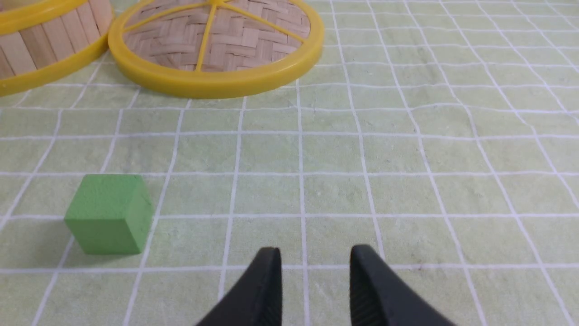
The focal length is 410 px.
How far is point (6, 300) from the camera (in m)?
0.225
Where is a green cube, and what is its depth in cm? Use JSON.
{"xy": [109, 213], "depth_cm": 22.7}
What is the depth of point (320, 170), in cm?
30.2
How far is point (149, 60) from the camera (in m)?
0.378
